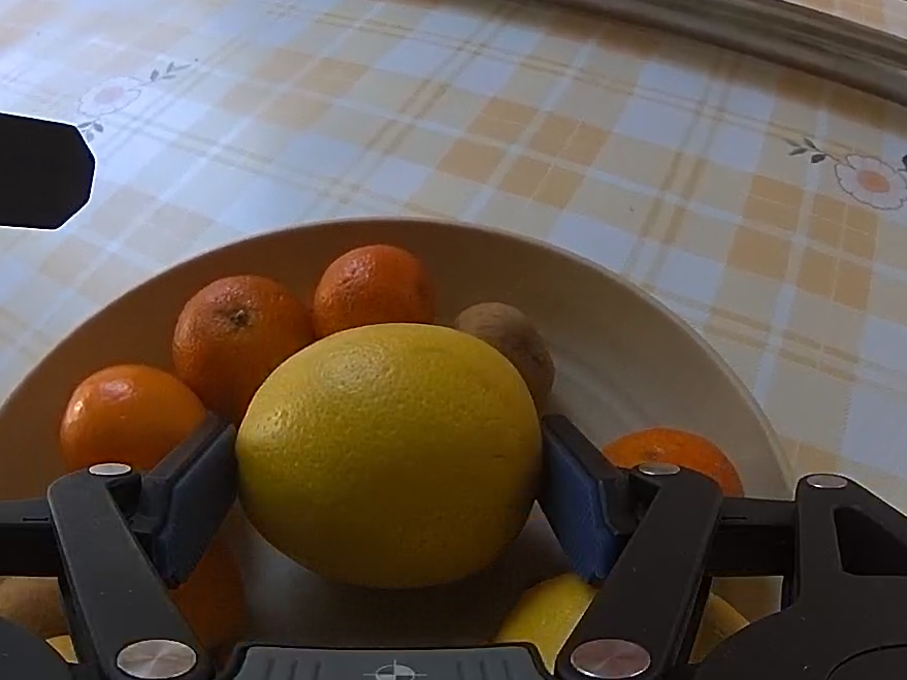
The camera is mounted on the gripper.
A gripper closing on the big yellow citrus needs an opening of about 5.0 cm.
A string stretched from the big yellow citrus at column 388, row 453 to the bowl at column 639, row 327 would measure 9.5 cm.
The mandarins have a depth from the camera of 18.5 cm.
